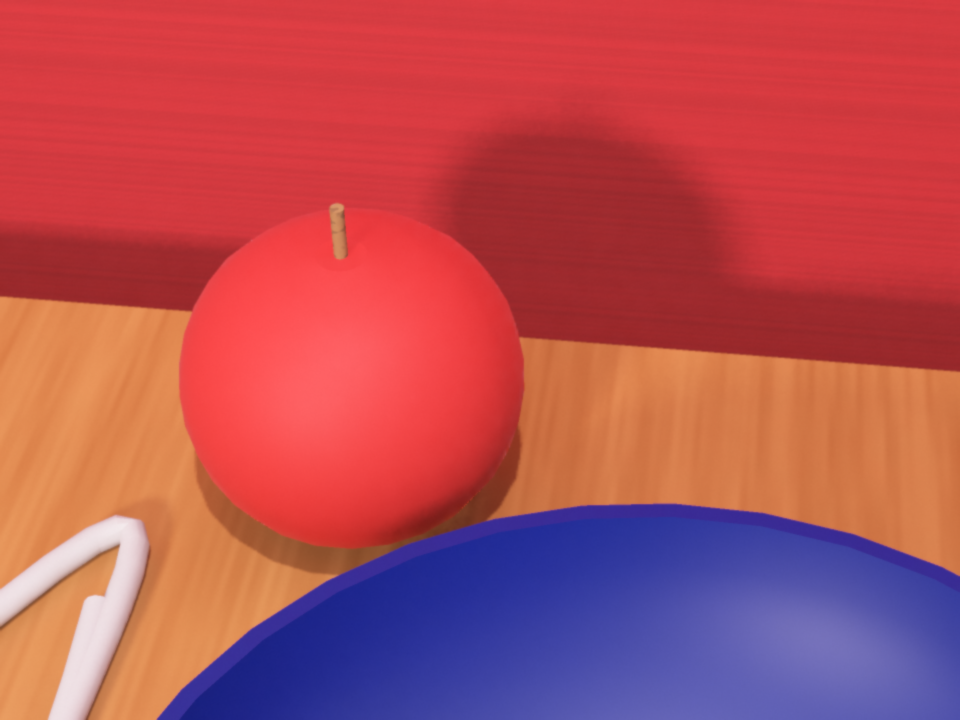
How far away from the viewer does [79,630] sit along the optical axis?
332mm

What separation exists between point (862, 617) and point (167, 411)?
0.496ft

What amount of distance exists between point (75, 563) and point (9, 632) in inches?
0.68

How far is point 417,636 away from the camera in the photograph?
301mm

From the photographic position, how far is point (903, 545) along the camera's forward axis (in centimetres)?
34.9

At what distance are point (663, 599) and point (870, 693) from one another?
0.04 meters

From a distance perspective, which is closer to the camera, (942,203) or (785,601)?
(785,601)

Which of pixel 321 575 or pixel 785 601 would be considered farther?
pixel 321 575

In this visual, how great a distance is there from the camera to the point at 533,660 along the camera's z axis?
30.6 centimetres

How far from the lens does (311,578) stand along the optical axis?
0.35 metres

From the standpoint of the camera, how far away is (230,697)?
0.28m

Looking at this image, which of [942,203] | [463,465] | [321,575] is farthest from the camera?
[942,203]

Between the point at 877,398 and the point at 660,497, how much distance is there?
0.172 feet

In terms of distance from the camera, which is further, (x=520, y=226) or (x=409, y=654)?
(x=520, y=226)

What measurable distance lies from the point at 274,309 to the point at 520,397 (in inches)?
1.95

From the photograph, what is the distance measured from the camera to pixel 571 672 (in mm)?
307

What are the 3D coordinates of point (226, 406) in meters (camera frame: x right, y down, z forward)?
(-0.043, 0.008, 0.320)

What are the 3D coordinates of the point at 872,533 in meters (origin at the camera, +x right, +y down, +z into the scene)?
(0.073, 0.032, 0.352)

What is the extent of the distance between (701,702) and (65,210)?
22.9 cm

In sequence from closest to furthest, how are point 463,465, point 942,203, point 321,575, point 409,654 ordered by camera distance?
1. point 409,654
2. point 463,465
3. point 321,575
4. point 942,203

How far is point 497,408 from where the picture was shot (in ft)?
1.08

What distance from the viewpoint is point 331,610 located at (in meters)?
0.29

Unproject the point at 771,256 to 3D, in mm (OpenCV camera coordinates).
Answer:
(68, -24, 442)
